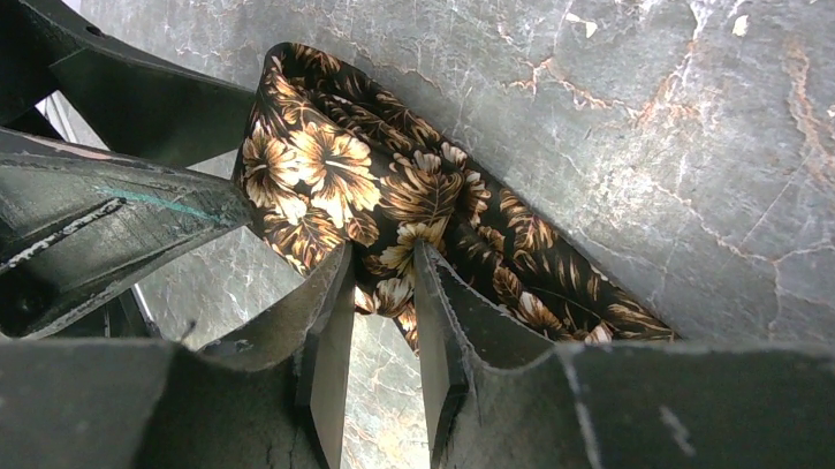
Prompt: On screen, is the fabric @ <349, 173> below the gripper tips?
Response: No.

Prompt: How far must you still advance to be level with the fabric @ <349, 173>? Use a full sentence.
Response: In the gripper's forward direction, the gap from the tips to the fabric @ <349, 173> measures 0.9 centimeters.

